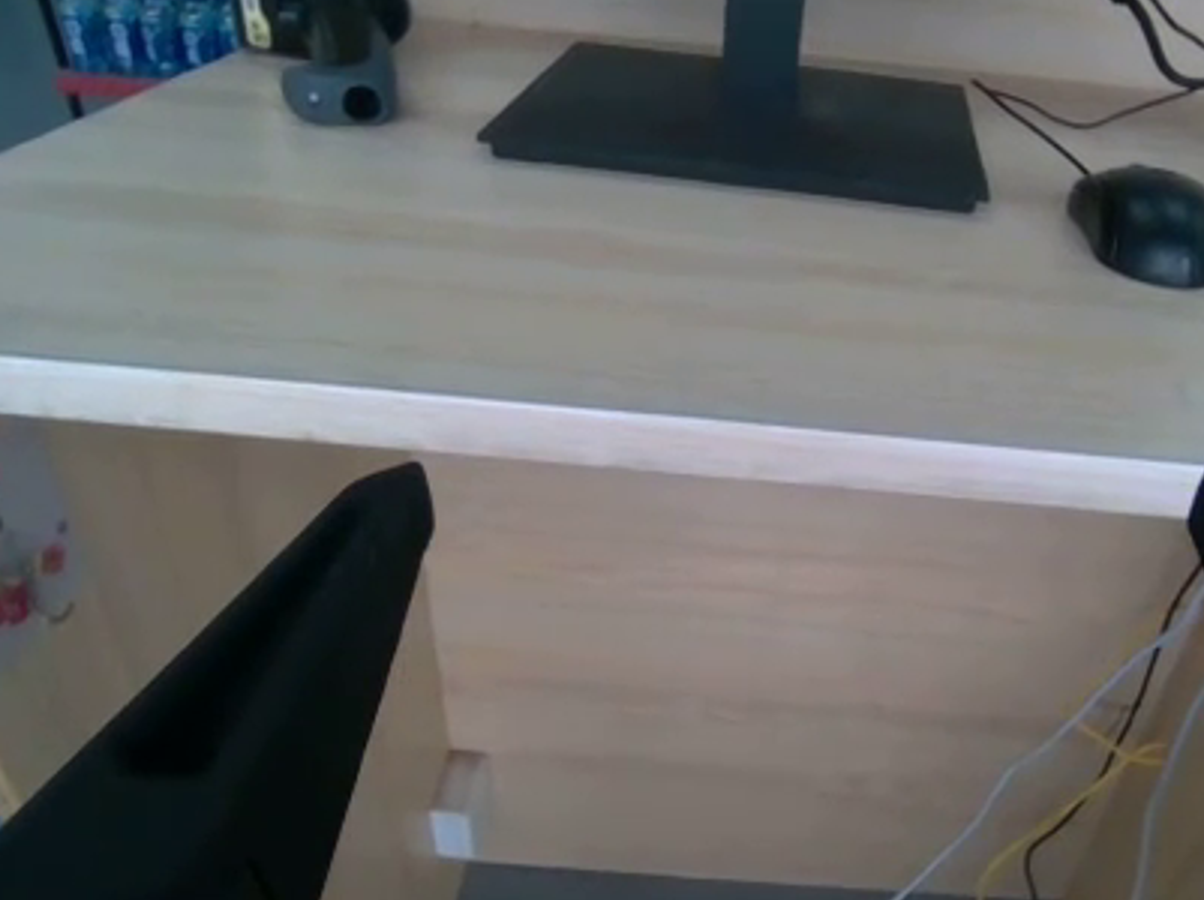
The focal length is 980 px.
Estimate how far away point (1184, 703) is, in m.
0.88
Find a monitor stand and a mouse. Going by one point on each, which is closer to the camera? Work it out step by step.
Monitor stand: pixel (743, 121), depth ≈ 45.6 cm
Mouse: pixel (1151, 220), depth ≈ 36.8 cm
Compare the depths: 36.8 < 45.6
Closer: mouse
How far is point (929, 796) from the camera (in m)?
1.04
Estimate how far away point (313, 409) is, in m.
0.27
